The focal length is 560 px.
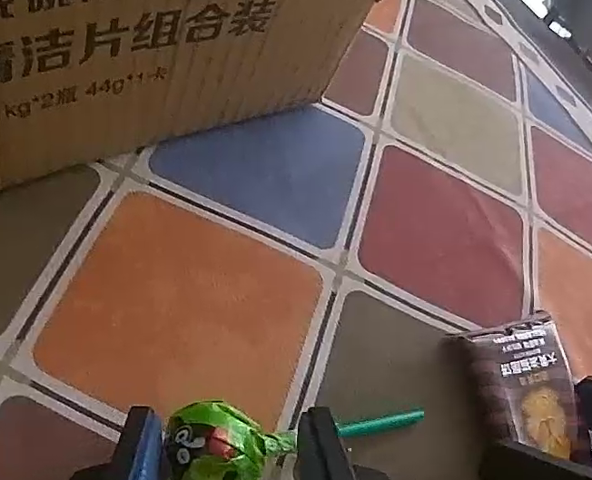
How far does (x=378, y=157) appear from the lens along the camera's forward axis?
217 millimetres

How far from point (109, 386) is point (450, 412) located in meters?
0.102

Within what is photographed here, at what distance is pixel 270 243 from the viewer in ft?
0.579

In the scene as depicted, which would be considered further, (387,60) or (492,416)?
(387,60)

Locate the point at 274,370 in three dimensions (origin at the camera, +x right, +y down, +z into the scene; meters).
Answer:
(-0.006, 0.036, 0.153)

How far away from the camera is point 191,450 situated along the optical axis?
10.8 cm

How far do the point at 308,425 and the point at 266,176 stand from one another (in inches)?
4.05

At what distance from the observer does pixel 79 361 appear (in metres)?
0.136

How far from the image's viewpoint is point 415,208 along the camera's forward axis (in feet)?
0.682

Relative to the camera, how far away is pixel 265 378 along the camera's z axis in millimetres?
151

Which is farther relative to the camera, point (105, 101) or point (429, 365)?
point (429, 365)

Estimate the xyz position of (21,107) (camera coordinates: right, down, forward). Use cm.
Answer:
(-7.0, -3.6, 12.9)

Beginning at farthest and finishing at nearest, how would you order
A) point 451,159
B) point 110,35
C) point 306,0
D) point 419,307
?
1. point 451,159
2. point 419,307
3. point 306,0
4. point 110,35

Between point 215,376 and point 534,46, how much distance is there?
0.316m

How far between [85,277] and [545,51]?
33.2cm

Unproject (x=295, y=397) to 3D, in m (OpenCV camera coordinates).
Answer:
(0.000, 0.044, 0.150)

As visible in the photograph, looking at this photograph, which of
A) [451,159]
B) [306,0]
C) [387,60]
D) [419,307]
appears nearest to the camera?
[306,0]

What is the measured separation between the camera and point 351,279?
0.587ft

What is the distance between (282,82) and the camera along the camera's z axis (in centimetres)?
18.9

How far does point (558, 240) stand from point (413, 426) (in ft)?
0.402

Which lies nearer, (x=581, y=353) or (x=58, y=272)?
(x=58, y=272)

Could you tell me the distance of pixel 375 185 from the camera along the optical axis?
0.207 meters

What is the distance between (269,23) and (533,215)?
0.473 feet
